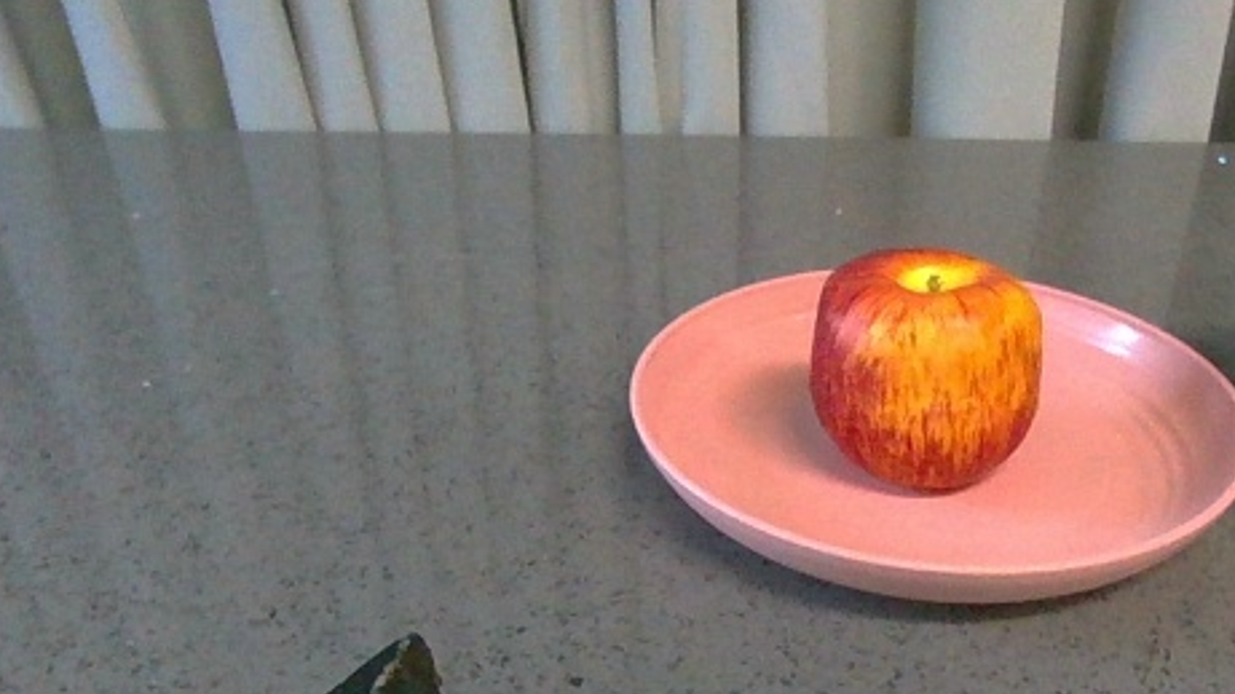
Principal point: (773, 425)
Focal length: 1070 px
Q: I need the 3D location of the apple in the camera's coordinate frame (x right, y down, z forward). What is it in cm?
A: (4.2, -2.1, 29.5)
